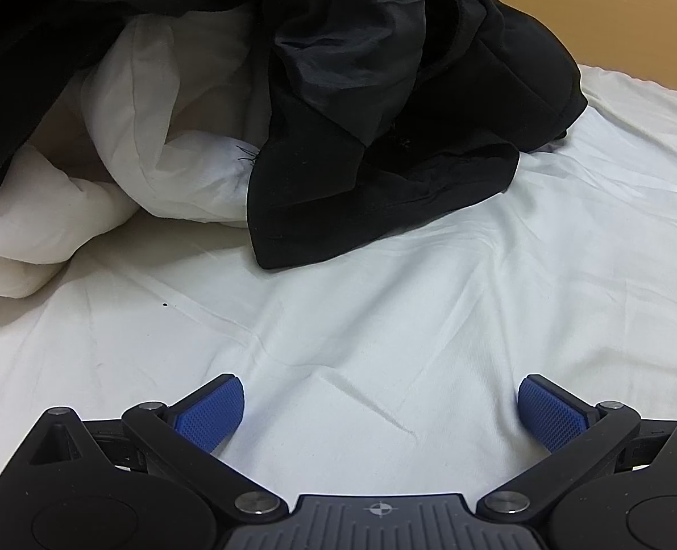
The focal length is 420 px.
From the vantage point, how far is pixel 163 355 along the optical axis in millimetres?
165

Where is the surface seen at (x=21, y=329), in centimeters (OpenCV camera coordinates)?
(-17.2, 2.9, 17.8)

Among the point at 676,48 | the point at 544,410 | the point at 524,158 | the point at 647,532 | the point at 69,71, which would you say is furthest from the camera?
the point at 676,48

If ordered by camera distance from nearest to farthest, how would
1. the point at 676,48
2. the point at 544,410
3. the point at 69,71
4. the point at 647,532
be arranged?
the point at 647,532, the point at 544,410, the point at 69,71, the point at 676,48

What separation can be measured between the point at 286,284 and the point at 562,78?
0.715 ft

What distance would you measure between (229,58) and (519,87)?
169 millimetres

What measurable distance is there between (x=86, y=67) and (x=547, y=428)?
0.788 ft

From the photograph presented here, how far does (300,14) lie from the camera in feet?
0.491

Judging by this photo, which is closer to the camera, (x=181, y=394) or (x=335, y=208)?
(x=181, y=394)

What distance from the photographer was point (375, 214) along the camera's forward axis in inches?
8.11

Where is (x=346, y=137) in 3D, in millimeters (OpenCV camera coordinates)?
(2, -54, 160)

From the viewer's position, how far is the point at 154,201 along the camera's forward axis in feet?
0.627

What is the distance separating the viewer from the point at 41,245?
6.68 inches

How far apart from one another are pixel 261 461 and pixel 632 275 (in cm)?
18.3

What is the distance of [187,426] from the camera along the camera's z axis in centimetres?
10.0

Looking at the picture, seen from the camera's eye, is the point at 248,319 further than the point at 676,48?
No

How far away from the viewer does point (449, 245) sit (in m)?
0.198

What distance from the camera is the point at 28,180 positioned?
155 millimetres

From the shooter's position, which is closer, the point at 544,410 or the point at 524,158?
the point at 544,410

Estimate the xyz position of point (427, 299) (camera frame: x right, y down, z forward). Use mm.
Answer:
(37, 10, 173)

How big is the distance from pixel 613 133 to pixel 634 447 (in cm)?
36.5

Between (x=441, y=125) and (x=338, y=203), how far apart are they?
98 millimetres

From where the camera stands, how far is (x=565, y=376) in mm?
134
